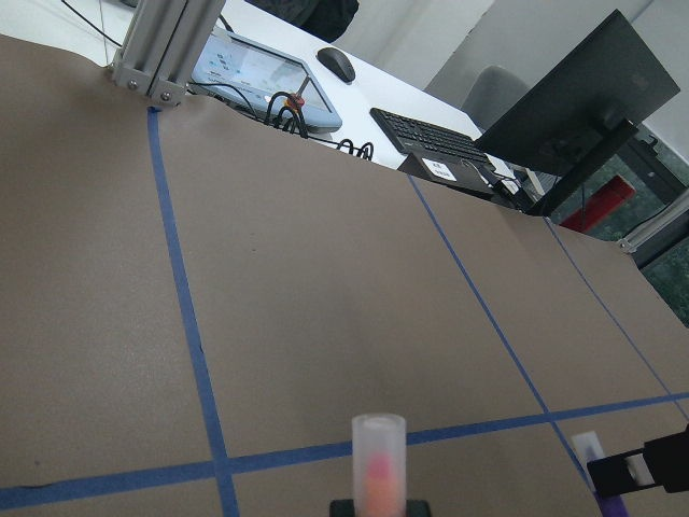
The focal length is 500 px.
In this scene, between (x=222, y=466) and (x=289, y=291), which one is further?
(x=289, y=291)

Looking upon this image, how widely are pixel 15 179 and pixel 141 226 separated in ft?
0.291

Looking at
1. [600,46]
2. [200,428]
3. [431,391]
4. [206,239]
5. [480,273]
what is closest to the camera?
[200,428]

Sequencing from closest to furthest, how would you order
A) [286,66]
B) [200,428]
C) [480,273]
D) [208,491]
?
[208,491], [200,428], [480,273], [286,66]

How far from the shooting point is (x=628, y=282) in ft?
3.593

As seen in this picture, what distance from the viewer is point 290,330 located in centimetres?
41.0

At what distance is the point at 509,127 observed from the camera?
3.132 feet

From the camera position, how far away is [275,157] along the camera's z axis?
0.572 meters

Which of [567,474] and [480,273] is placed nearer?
[567,474]

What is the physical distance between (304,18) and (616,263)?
1050mm

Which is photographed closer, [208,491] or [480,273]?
[208,491]

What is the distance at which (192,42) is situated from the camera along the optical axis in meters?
0.472

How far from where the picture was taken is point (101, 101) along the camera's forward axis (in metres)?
0.457

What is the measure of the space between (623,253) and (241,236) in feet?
3.641

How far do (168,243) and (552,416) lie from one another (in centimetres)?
44.8

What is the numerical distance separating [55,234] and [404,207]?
1.471ft

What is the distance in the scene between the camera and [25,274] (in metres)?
0.310

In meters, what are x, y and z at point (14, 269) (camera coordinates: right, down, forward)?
(-0.203, 0.006, 0.307)

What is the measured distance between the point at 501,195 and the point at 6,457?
3.588ft

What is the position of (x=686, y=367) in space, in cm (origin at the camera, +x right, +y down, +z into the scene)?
(64.9, 20.4, 94.5)

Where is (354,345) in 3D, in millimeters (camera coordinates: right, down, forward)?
(9, 75, 444)

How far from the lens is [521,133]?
0.985 metres

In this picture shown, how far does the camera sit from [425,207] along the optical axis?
72.9cm
